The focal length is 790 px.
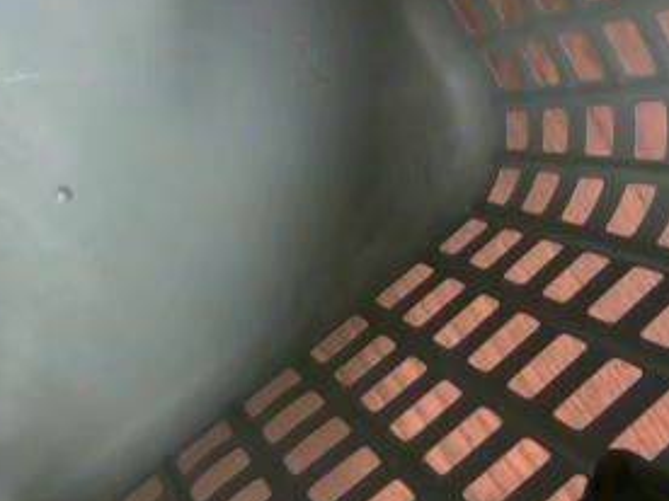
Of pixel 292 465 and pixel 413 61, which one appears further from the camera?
pixel 413 61

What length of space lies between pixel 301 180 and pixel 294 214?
0.014 meters

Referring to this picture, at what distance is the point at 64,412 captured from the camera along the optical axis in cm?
30.1

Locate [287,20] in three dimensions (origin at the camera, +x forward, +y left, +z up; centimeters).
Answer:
(31.1, 1.9, 9.2)

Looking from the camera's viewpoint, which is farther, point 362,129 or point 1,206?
point 362,129

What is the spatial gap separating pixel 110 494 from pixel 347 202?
0.153 meters

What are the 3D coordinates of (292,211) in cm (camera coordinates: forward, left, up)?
(32.1, 1.8, 1.6)

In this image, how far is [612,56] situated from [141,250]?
0.180 metres

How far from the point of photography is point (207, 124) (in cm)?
30.5

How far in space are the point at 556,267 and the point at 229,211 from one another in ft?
0.400

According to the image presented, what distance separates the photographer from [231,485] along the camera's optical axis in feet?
0.911

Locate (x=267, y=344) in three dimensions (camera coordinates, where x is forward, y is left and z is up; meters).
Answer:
(0.323, 0.028, -0.038)

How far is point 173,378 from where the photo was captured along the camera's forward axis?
0.313 m

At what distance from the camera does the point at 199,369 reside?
0.316 m

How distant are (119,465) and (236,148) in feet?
0.444

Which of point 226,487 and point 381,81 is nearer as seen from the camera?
point 226,487

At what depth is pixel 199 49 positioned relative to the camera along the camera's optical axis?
0.300m

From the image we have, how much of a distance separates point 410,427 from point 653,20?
0.144 metres

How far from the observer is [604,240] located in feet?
0.942

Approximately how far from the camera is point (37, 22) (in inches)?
10.94

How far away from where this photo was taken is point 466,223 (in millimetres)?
346
